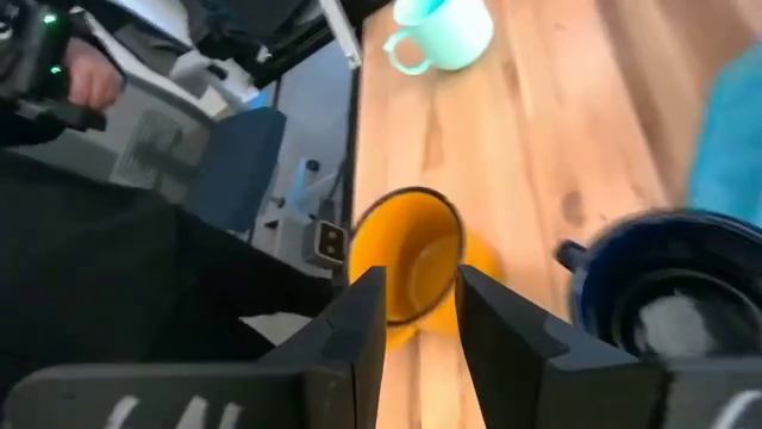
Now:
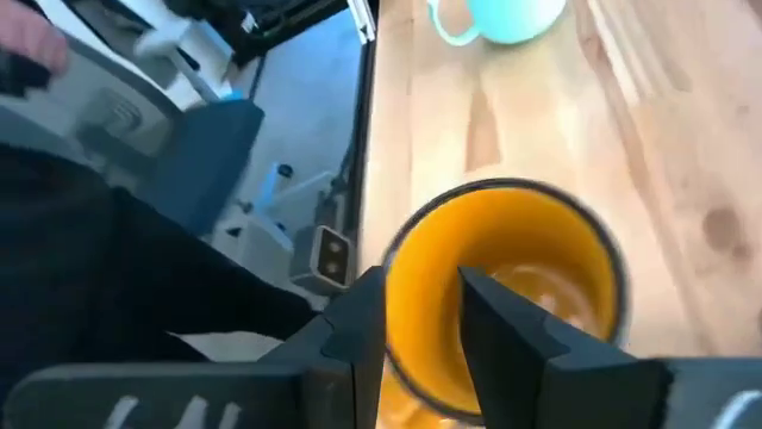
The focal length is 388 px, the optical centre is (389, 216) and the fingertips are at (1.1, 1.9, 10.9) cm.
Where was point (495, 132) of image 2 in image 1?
[442, 142]
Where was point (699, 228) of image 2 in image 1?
[558, 205]
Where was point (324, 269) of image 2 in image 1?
[325, 251]
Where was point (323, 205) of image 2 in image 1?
[323, 204]
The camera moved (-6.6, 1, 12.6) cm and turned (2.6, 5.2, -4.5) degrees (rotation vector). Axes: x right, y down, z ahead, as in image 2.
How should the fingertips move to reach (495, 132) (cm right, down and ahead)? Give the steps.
In image 1: (442, 142)
Lens distortion: small
Corrected for the turn = (442, 142) rotated by (-2.6, -5.2, 4.5) degrees = (411, 164)
Disparity in x = 411 - 495 = -84 px
Pixels from centre = 411 - 389 = 22 px
Depth = (focal length * move right - pixels from centre * move ahead) / disparity = (388 * (-6.6) - 22 * 12.6) / (-84) = (-2560.8 - 277.2) / (-84) = -2838 / (-84) = 33.8 cm
Right of the camera = (x - centre x) * depth / focal length = (495 - 389) * 33.8 / 388 = 9.2 cm
Down from the camera = (y - centre y) * depth / focal length = (132 - 216) * 33.8 / 388 = -7.3 cm
From the fingertips = (right, down, depth) - fingertips = (9.2, -7.3, 33.8) - (1.1, 1.9, 10.9) = (8.1, -9.2, 22.9) cm
Between the fingers? no
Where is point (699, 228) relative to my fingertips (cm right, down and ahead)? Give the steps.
In image 1: (558, 205)
Lens distortion: small
Corrected for the turn = (558, 205) rotated by (-2.6, -5.2, 4.5) degrees = (517, 234)
Disparity in x = 517 - 699 = -182 px
Pixels from centre = 517 - 389 = 128 px
Depth = (focal length * move right - pixels from centre * move ahead) / disparity = (388 * (-6.6) - 128 * 12.6) / (-182) = (-2560.8 - 1612.8) / (-182) = -4173.6 / (-182) = 22.9 cm
Right of the camera ≈ 18.6 cm
Down from the camera ≈ 0.7 cm
From the fingertips = (right, down, depth) - fingertips = (18.6, 0.7, 22.9) - (1.1, 1.9, 10.9) = (17.5, -1.2, 12.0) cm
Between the fingers? no
